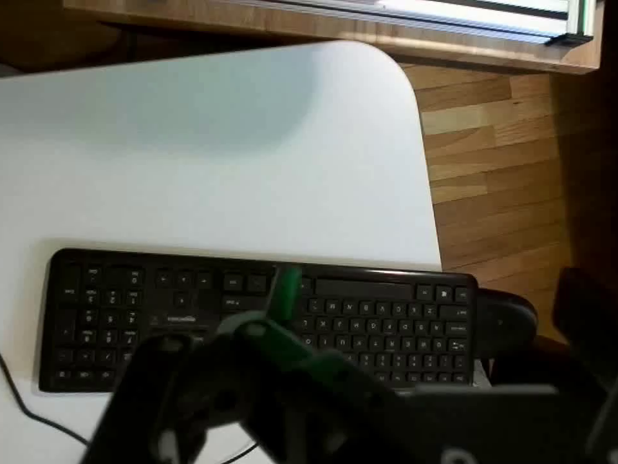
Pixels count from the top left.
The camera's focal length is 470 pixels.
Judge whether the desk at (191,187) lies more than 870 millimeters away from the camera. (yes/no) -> no
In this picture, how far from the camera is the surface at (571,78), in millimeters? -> 1357 millimeters
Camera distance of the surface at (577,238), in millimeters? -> 1408 millimeters
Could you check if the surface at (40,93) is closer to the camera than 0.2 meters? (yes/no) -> no
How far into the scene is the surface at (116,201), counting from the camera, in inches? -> 19.0 inches
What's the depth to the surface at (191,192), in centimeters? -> 49.5 centimeters
